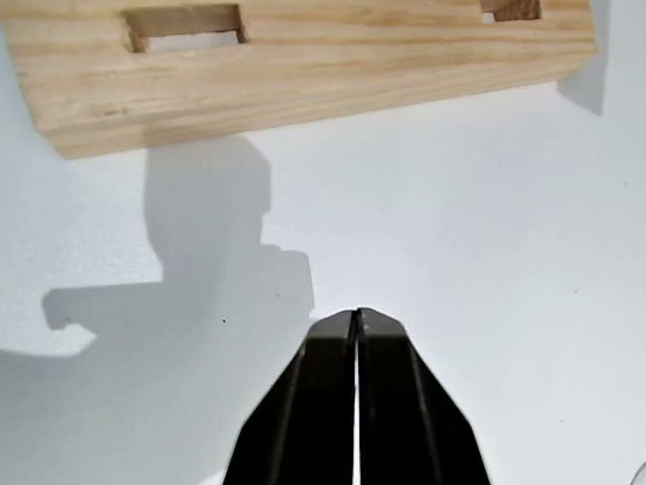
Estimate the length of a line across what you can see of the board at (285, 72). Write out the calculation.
True span ≈ 23.2 cm
Edge pixels: (16, 72), (570, 72)
Span in the image = 570 − 16 = 554 px
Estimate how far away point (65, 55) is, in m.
0.10
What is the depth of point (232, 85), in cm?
11.8
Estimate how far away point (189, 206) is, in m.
0.14
